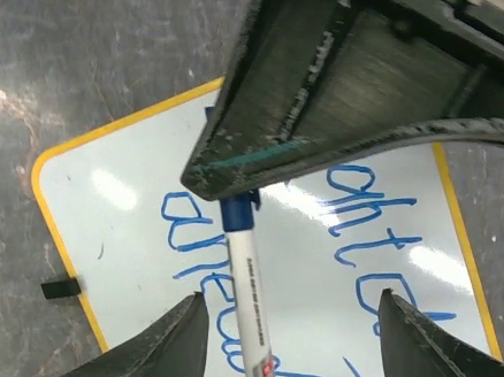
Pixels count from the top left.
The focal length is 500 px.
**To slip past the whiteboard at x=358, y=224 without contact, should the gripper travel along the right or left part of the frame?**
left

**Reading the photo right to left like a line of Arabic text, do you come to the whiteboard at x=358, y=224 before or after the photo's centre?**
before

